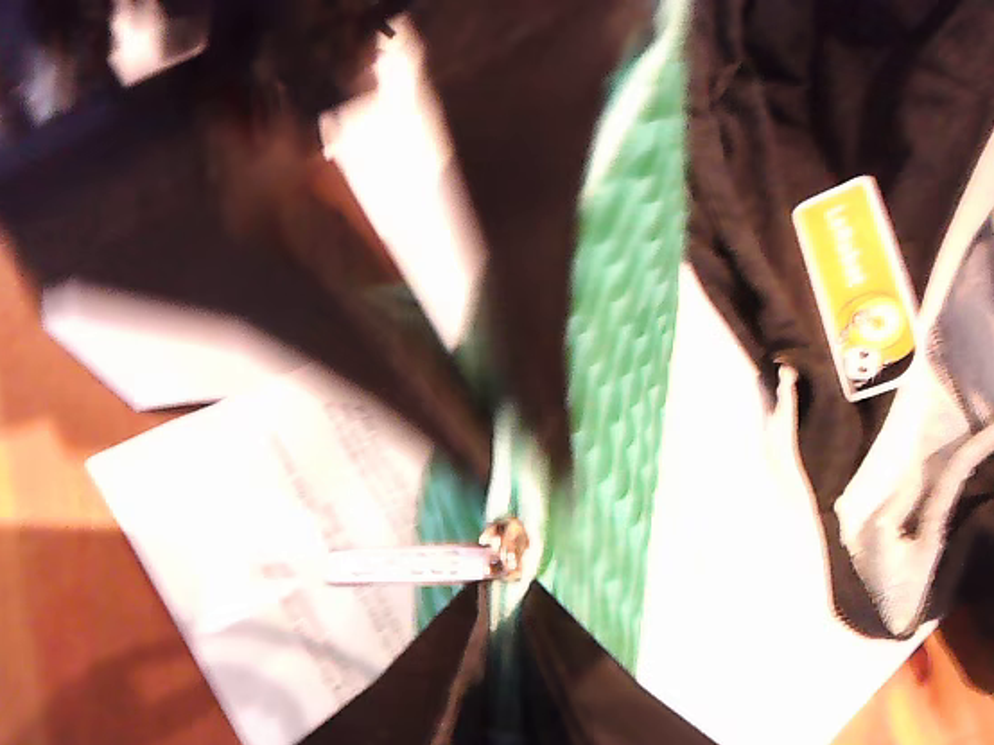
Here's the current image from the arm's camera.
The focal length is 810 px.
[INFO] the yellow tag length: 100 mm
